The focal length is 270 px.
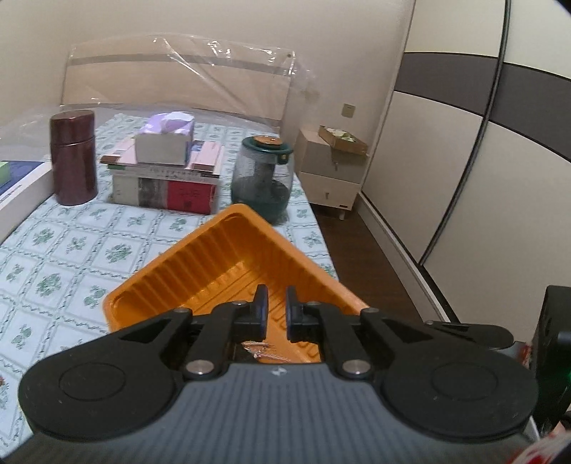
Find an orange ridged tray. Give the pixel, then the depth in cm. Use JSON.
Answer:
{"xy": [228, 264], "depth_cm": 32.4}

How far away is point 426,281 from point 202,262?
117.0 cm

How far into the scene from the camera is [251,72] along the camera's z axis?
1.381m

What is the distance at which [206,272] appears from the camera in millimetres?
310

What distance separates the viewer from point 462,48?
2.788ft

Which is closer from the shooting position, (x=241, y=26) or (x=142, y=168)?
(x=142, y=168)

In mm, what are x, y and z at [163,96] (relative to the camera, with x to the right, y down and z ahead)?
(-695, -777, 1357)

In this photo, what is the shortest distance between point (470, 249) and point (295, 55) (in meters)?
1.431

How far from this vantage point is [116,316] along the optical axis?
238 mm

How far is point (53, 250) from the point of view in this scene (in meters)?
0.320

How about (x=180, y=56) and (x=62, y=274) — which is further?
(x=180, y=56)

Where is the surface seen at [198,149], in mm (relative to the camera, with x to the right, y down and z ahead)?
(-170, -163, 531)

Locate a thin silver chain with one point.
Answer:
(260, 351)

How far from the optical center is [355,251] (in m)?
1.479

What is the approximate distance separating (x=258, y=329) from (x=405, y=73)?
1825 mm

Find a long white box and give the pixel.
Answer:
[14, 199]

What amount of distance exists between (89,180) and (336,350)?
58.0 centimetres

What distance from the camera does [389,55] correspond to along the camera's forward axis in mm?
1433

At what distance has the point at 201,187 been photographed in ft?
1.597

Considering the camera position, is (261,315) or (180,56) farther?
(180,56)
